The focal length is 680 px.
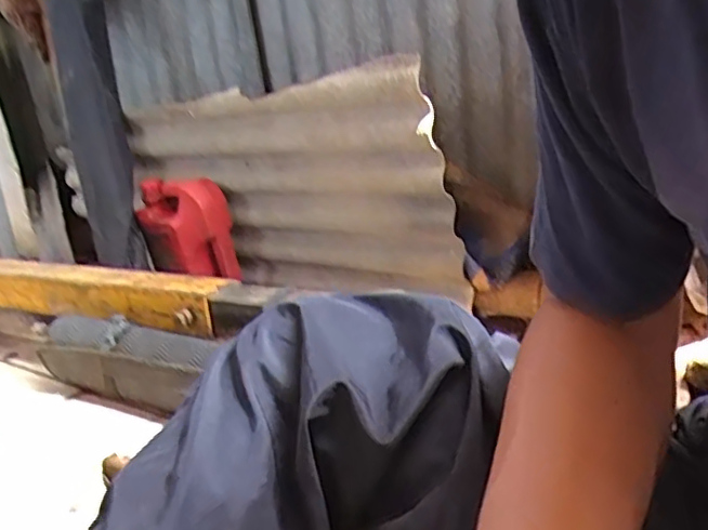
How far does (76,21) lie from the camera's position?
129.1 centimetres

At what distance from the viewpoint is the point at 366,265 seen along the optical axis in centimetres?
115.8

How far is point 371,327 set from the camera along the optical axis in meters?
0.54

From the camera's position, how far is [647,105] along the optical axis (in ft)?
0.89

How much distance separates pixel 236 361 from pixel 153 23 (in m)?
1.15

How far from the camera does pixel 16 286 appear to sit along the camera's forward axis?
121.7cm

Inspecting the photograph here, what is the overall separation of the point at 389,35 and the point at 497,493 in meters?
0.93

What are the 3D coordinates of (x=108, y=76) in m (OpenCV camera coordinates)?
(-0.506, -0.390, 1.393)

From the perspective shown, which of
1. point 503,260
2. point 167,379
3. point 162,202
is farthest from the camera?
point 162,202

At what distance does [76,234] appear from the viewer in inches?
74.31

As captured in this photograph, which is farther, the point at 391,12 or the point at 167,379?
the point at 391,12

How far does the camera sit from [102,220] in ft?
4.26

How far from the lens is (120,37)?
1.40 metres

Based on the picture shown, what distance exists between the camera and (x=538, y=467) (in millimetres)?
342

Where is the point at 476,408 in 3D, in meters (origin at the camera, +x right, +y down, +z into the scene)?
(0.084, 0.098, 0.462)

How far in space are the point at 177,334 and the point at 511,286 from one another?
52.2 centimetres

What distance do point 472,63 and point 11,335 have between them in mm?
1065

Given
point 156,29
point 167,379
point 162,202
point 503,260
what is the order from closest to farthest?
point 167,379 → point 503,260 → point 162,202 → point 156,29

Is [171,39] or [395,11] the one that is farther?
[171,39]

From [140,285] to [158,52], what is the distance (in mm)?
668

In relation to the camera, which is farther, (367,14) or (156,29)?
(156,29)

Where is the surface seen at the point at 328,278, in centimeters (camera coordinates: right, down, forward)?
(-4.5, 2.4, 119.5)

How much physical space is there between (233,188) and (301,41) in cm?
30.1
